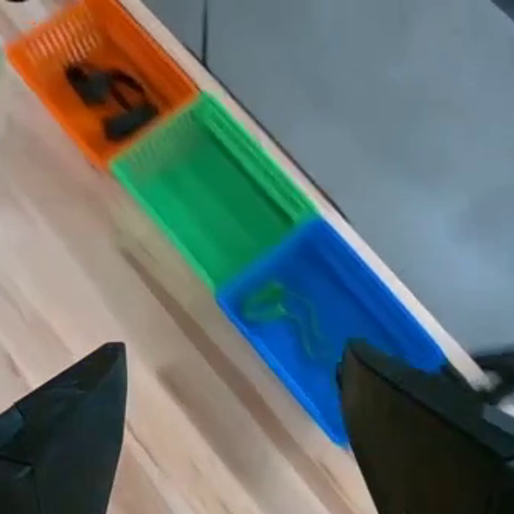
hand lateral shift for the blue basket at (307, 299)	0.09 meters to the right.
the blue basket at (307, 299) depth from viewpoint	0.45 meters.
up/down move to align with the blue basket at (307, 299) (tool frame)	0.12 meters down.
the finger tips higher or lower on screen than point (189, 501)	Higher.
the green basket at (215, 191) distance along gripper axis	0.38 meters.
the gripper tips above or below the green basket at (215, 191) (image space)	Below.
